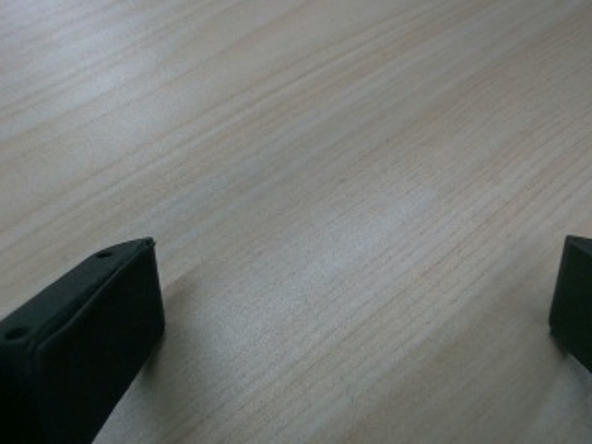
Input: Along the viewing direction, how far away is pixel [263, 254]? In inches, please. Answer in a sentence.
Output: It's 4.2 inches away.
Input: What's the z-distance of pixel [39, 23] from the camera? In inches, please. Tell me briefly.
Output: 6.1 inches or so.
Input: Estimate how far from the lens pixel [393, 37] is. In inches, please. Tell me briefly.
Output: 5.6 inches or so.
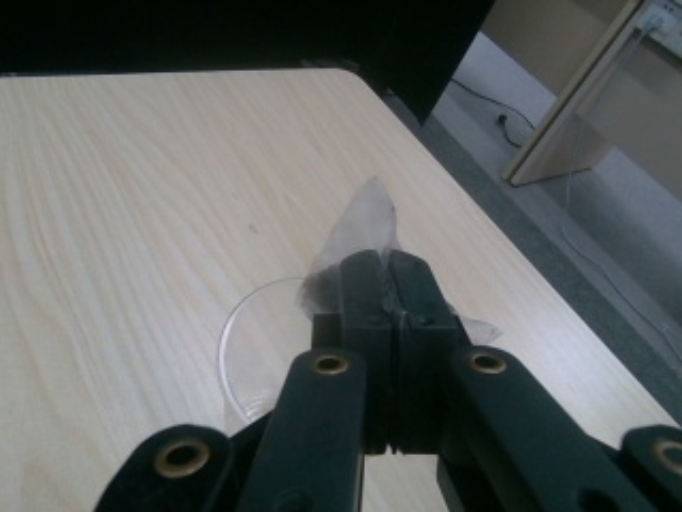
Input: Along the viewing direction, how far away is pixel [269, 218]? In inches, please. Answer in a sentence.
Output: It's 12.9 inches away.
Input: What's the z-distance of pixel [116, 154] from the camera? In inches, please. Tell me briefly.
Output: 12.6 inches or so.
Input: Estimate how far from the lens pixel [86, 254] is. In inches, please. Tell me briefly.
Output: 10.4 inches or so.
